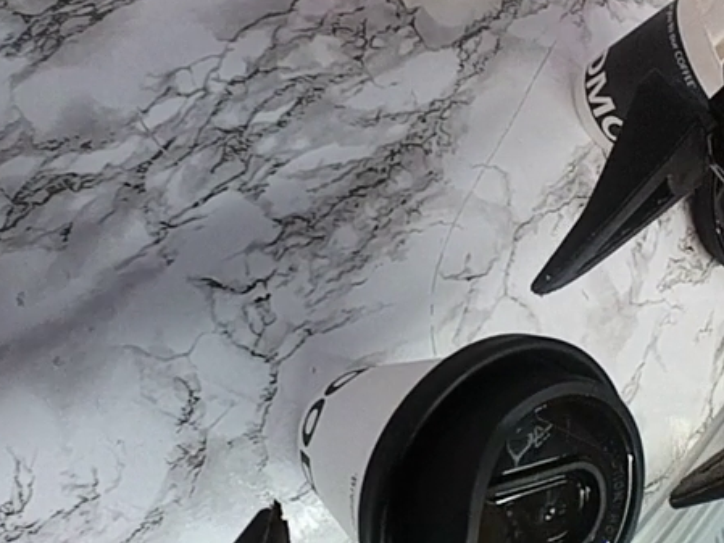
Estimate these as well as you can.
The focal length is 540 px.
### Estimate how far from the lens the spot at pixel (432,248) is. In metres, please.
roughly 0.256 metres

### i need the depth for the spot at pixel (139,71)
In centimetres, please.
roughly 21.0 centimetres

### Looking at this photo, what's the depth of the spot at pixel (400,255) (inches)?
roughly 9.8 inches

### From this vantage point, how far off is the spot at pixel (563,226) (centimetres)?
roughly 29.1 centimetres

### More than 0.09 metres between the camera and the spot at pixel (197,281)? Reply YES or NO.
YES

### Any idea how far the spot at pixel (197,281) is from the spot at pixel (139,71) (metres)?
roughly 0.094 metres

